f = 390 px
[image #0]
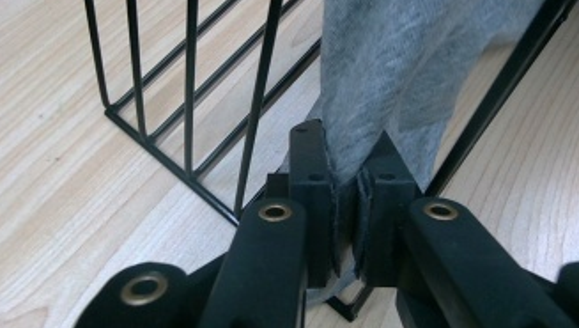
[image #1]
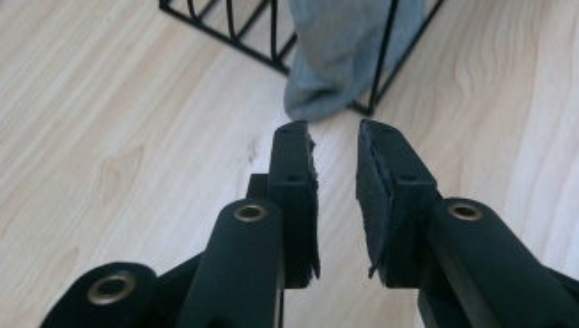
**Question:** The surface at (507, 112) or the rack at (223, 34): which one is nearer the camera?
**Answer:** The surface at (507, 112).

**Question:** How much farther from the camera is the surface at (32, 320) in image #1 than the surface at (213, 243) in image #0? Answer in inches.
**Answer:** 1.6 inches.

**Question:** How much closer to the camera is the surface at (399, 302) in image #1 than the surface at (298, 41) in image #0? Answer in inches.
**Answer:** 1.7 inches.

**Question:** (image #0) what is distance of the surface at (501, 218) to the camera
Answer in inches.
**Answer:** Approx. 6.5 inches.

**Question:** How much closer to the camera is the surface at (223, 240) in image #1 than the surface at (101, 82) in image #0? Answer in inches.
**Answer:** 4.9 inches.

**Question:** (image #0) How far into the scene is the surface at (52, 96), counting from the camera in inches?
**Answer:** Approx. 8.7 inches.

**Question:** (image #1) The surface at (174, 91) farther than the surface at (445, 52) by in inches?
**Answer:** Approx. 1.3 inches.

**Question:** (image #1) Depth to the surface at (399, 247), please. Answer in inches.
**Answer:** Approx. 3.2 inches.

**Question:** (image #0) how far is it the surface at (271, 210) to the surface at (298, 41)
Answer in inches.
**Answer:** Approx. 6.3 inches.

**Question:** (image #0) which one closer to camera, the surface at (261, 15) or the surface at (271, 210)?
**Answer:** The surface at (271, 210).

